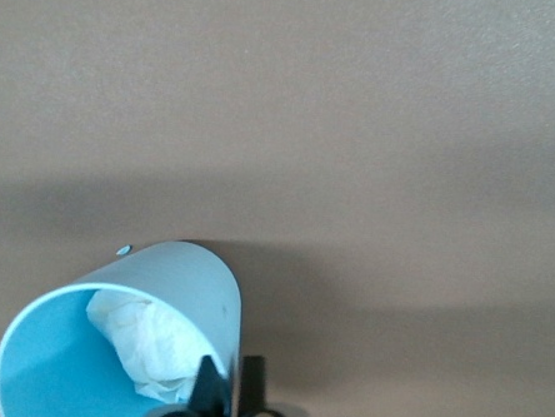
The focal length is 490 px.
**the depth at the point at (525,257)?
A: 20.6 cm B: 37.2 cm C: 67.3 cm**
A: 20.6 cm

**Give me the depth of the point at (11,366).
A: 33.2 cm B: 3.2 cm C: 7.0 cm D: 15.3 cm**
D: 15.3 cm

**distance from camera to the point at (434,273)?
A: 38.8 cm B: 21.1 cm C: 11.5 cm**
B: 21.1 cm

